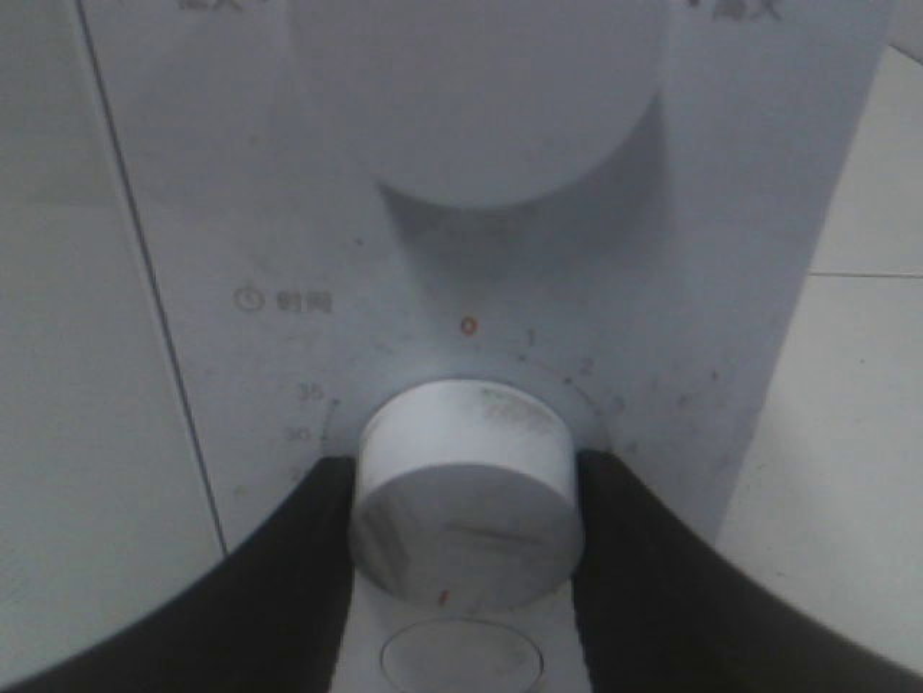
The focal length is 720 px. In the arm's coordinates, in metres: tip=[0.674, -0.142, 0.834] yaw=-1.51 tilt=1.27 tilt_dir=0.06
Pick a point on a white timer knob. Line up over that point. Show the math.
White timer knob: pixel (470, 491)
Where the gripper would land: (462, 505)
Error right in the image ≈ 0.000 m
Error up in the image ≈ -0.010 m
Image right, in the arm's axes = (cos(yaw), sin(yaw)) = (cos(-1.51), sin(-1.51)) = (0.061, -0.998)
Image up, in the arm's axes = (-sin(yaw), cos(yaw)) = (0.998, 0.061)
Move = error right × image right + error up × image up = 0.000 × (0.061, -0.998) + (-0.010) × (0.998, 0.061) = (-0.010, -0.001) m
New position = tip + move = (0.674, -0.142) + (-0.010, -0.001) = (0.664, -0.143) m
Length of the move = √((-0.010)² + (-0.001)²) = 0.010 m
Lined up already (within 0.02 m)? 0.010 < 0.02, so yes
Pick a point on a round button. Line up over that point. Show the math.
Round button: pixel (462, 657)
Where the gripper would land: (462, 505)
Error right in the image ≈ 0.002 m
Error up in the image ≈ 0.002 m
Image right, in the arm's axes = (cos(yaw), sin(yaw)) = (cos(-1.51), sin(-1.51)) = (0.061, -0.998)
Image up, in the arm's axes = (-sin(yaw), cos(yaw)) = (0.998, 0.061)
Move = error right × image right + error up × image up = 0.002 × (0.061, -0.998) + 0.002 × (0.998, 0.061) = (0.002, -0.002) m
New position = tip + move = (0.674, -0.142) + (0.002, -0.002) = (0.676, -0.144) m
Length of the move = √(0.002² + (-0.002)²) = 0.003 m
Lined up already (within 0.02 m)? 0.003 < 0.02, so yes
